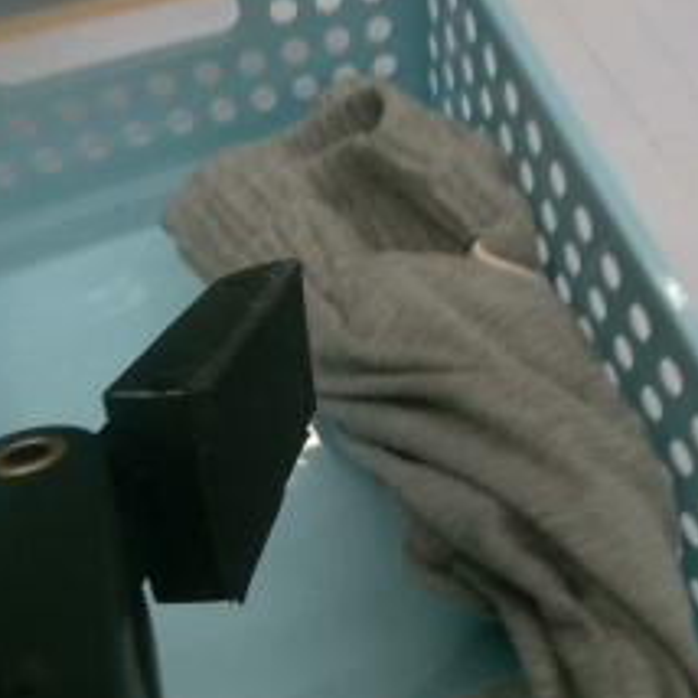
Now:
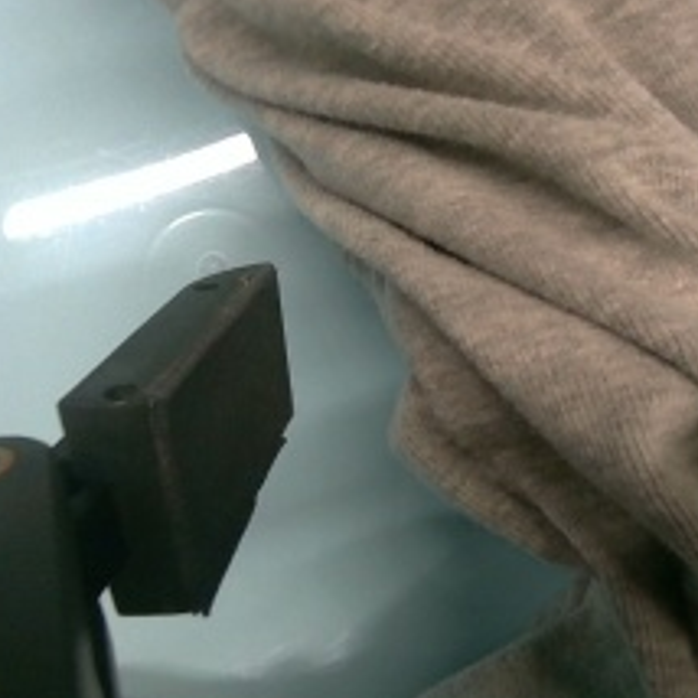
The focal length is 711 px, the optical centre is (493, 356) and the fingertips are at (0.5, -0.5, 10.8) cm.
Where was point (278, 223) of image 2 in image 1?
[331, 481]
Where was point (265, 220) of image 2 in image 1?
[324, 481]
